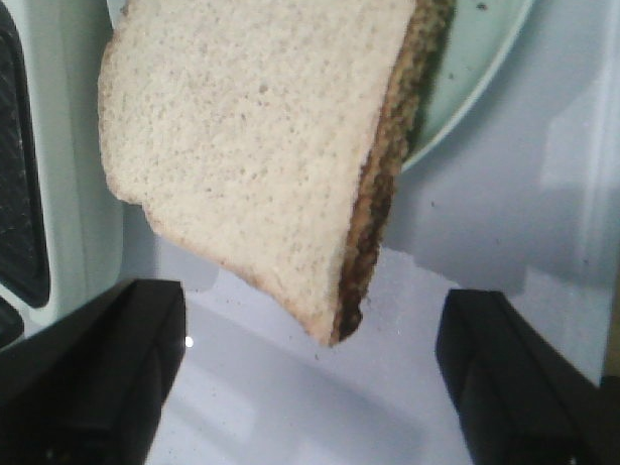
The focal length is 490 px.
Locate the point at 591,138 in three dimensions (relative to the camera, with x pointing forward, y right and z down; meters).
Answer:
(0.131, 0.075, -0.025)

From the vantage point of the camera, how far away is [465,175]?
0.501ft

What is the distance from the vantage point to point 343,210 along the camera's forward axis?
13.3cm

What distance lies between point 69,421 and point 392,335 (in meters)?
0.130

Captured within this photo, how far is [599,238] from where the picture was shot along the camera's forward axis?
0.444 feet

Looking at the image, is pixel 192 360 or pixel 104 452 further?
pixel 192 360

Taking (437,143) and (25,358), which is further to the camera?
(437,143)

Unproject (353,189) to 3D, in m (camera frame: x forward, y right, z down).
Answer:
(0.131, 0.012, -0.012)

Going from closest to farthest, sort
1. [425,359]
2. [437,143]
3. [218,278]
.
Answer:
[437,143] → [425,359] → [218,278]

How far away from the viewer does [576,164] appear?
134mm

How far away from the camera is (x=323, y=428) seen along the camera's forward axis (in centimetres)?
21.6

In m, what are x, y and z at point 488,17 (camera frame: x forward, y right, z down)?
(0.132, 0.048, -0.058)

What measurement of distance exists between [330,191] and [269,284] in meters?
0.036

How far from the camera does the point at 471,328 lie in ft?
0.318

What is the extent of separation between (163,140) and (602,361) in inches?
6.29

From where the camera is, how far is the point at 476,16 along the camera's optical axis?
135mm

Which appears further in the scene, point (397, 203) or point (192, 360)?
point (192, 360)

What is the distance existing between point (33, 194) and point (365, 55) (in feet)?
0.531

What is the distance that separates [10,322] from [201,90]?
0.165m

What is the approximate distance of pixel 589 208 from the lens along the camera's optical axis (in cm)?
13.5

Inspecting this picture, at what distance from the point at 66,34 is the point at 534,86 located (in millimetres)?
181

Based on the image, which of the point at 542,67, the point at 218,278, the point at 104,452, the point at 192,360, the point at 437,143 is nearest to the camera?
the point at 104,452

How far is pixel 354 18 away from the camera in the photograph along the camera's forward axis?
5.24 inches
